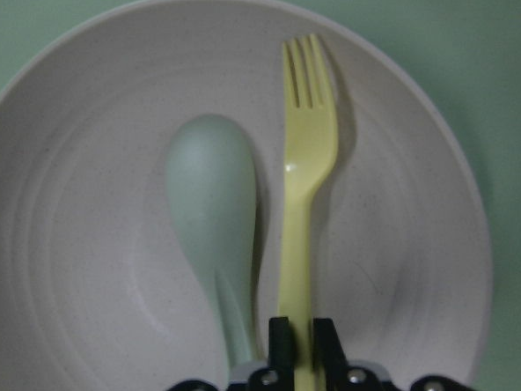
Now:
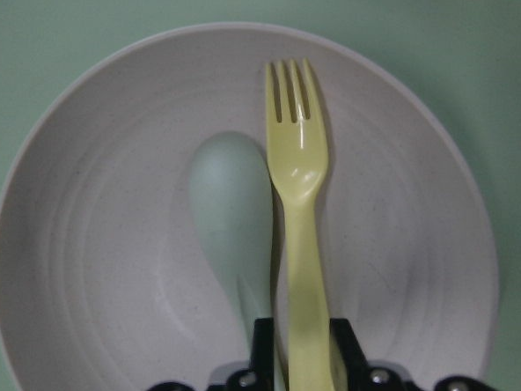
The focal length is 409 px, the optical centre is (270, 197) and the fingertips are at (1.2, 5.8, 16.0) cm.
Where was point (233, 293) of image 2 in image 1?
[211, 287]
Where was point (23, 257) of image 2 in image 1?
out of view
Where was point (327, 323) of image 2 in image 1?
[310, 322]
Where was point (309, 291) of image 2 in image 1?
[296, 288]
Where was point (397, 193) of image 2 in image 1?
[390, 189]
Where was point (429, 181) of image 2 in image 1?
[425, 179]
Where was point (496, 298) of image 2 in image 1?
[488, 305]
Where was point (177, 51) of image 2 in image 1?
[161, 21]
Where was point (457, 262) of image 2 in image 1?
[449, 266]
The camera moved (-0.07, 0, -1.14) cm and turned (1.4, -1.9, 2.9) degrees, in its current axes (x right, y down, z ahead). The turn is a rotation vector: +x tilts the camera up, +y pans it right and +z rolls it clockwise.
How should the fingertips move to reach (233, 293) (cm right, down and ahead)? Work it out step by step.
In image 1: (211, 287)
Lens distortion: small
Without the rotation = (211, 287) rotated by (-1.4, 1.9, -2.9) degrees = (229, 300)
Disparity in y = 300 − 293 = 7 px, too small to triangulate
Estimated depth ≈ 17.2 cm
Right of the camera = (x − centre x) × depth / focal length = (233 − 270) × 17.2 / 409 = -1.6 cm
Down from the camera = (y − centre y) × depth / focal length = (293 − 197) × 17.2 / 409 = 4.0 cm
From the fingertips = (right, down, depth) − fingertips = (-1.6, 4.0, 17.2) − (1.2, 5.8, 16.0) = (-2.8, -1.8, 1.2) cm
Between the fingers? maybe
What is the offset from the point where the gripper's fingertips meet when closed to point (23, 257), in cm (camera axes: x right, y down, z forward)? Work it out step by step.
In image 1: out of view, so can't triangulate
Estimated depth ≈ 17.3 cm
Right of the camera = (x − centre x) × depth / focal length = (23 − 270) × 17.3 / 409 = -10.4 cm
Down from the camera = (y − centre y) × depth / focal length = (257 − 197) × 17.3 / 409 = 2.5 cm
From the fingertips = (right, down, depth) − fingertips = (-10.4, 2.5, 17.3) − (1.2, 5.8, 16.0) = (-11.6, -3.3, 1.3) cm
Between the fingers? no
